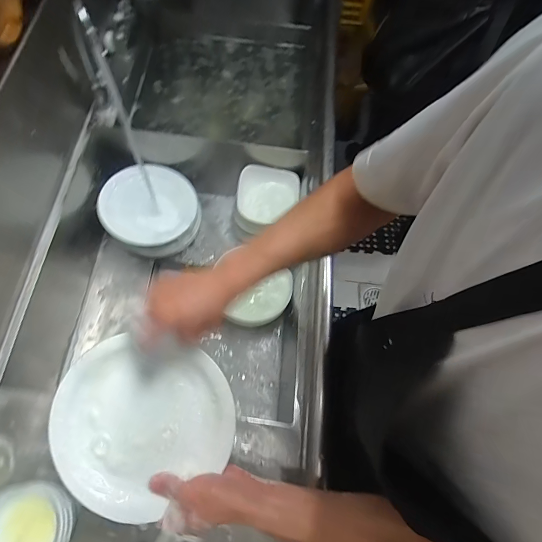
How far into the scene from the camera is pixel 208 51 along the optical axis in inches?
42.61

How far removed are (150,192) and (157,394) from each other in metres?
0.532

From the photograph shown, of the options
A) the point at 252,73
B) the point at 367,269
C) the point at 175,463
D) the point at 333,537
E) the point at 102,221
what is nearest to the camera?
the point at 333,537

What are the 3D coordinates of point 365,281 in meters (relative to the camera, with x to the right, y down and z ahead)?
(0.420, 0.057, 1.597)

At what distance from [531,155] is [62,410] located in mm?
500

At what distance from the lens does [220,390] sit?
423 millimetres

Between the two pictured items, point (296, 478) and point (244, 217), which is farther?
point (244, 217)

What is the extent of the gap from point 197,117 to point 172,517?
91.8 cm

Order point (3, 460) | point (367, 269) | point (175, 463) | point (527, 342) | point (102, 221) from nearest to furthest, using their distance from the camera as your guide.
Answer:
point (527, 342)
point (175, 463)
point (3, 460)
point (102, 221)
point (367, 269)

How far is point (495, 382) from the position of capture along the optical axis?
20.7cm

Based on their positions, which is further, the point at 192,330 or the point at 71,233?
the point at 71,233

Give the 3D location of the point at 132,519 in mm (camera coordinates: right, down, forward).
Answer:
(-170, 303, 369)

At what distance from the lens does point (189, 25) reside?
1.052 meters

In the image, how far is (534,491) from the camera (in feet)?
0.625

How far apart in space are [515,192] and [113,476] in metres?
0.486

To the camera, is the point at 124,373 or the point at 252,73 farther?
the point at 252,73

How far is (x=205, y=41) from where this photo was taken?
108.1cm

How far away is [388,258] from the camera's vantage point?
5.236 feet

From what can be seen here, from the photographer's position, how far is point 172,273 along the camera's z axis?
873mm

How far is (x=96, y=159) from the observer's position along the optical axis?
87.7cm

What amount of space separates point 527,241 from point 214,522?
0.399 meters

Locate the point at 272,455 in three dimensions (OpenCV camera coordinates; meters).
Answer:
(0.000, 0.303, 0.525)

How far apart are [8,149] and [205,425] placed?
762 mm
